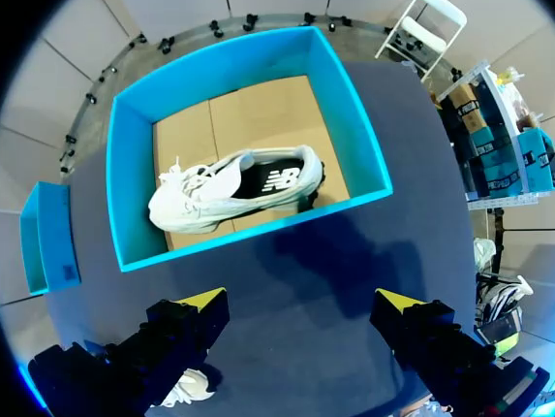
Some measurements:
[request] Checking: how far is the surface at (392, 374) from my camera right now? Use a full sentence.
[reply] From the lens, the surface at (392, 374) is about 12.2 inches away.
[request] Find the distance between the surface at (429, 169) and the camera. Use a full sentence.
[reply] The estimated depth of the surface at (429, 169) from the camera is 13.7 inches.
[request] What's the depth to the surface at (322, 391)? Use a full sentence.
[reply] The estimated depth of the surface at (322, 391) from the camera is 12.4 inches.
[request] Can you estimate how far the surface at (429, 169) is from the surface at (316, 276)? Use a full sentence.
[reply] The direct distance between the surface at (316, 276) and the surface at (429, 169) works out to 13.1 inches.
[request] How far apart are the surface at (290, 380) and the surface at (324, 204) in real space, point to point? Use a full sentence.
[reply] Going straight from the surface at (290, 380) to the surface at (324, 204) covers 15.1 inches.
